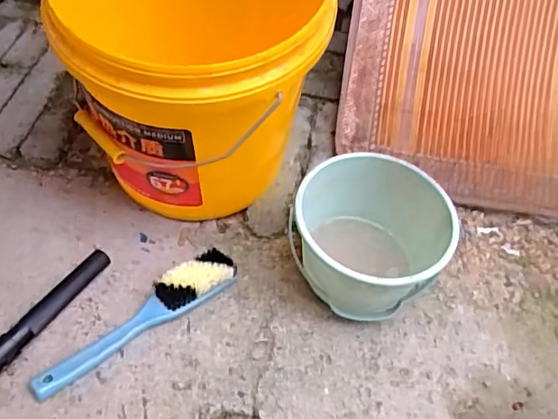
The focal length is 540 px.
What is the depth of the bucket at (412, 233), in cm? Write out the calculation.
Opposite edges: (287, 234), (460, 234)
Actual size ≈ 17.7 cm
Apparent size = 460 - 287 = 173 px
Depth = focal length * actual size / apparent size = 540 * 17.7 / 173 = 55.2 cm
